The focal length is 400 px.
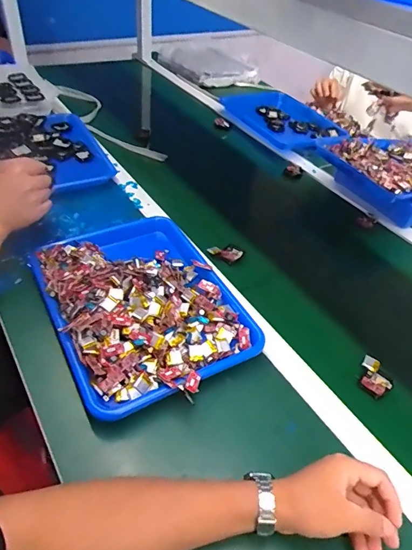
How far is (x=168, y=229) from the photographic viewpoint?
726mm

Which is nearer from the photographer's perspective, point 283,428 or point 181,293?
point 283,428

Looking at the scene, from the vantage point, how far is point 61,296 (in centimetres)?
55.5

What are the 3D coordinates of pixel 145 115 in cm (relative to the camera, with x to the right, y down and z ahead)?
(-22.6, -59.7, 152.1)

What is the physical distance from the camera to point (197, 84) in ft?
4.219

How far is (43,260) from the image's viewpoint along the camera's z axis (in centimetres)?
62.2

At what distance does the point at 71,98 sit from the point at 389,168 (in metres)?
0.838

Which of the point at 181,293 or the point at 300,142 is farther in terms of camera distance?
the point at 300,142

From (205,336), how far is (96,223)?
35.5 cm

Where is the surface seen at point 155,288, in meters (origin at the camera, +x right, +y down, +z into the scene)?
(-0.073, 0.019, 0.579)

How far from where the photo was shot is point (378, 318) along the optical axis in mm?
723

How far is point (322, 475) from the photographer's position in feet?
1.289

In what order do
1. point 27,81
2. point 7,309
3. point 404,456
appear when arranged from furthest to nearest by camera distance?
point 27,81 → point 7,309 → point 404,456

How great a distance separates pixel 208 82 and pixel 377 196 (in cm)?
72.0

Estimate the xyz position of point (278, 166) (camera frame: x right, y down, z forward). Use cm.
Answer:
(18.1, -26.9, 100.7)

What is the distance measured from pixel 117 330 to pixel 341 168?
22.16 inches

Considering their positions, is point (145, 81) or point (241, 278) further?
point (145, 81)

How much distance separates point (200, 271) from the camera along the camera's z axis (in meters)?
0.632

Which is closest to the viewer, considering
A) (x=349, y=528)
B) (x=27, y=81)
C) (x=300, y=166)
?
(x=349, y=528)

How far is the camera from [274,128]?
3.527ft

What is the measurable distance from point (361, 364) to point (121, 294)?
34.6 cm

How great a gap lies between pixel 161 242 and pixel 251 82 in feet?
2.932

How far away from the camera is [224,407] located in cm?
51.9
